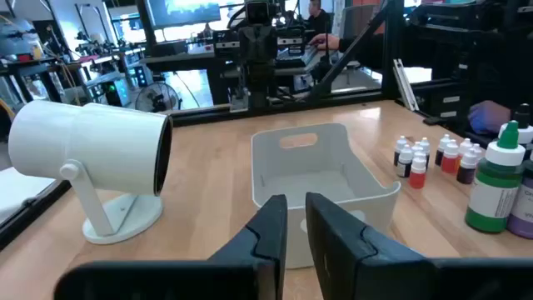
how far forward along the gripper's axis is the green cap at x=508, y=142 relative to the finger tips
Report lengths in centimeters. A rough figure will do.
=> 14 centimeters
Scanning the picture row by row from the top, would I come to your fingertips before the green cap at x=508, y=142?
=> no
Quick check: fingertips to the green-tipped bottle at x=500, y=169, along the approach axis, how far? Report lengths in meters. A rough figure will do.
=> 0.14 meters
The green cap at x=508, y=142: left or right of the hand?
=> right
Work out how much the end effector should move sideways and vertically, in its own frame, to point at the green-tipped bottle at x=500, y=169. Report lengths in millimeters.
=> 209 millimeters to the right and 45 millimeters down
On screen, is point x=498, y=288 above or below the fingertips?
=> below
